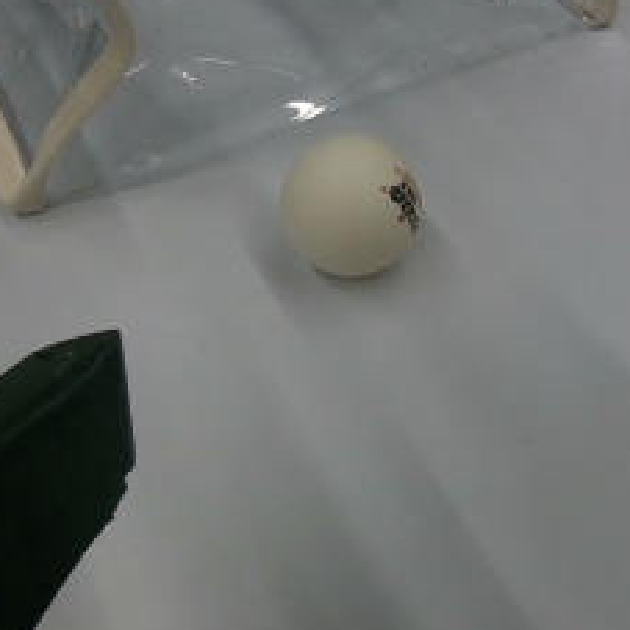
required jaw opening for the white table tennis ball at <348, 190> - 3.6 centimetres
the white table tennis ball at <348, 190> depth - 15.6 centimetres
